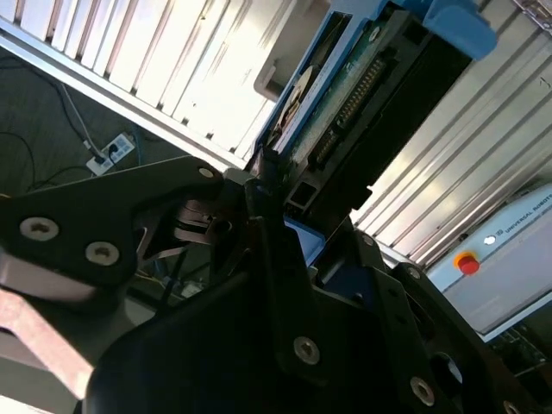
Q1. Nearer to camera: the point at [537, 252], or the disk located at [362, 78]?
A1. the disk located at [362, 78]

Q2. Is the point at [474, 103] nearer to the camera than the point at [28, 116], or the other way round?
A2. the point at [474, 103]

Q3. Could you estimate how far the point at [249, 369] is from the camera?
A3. 6.7 cm

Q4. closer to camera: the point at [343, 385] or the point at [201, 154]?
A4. the point at [343, 385]

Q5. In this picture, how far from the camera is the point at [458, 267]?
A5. 56.1 cm

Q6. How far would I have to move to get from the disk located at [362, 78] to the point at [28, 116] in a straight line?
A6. 165.2 cm

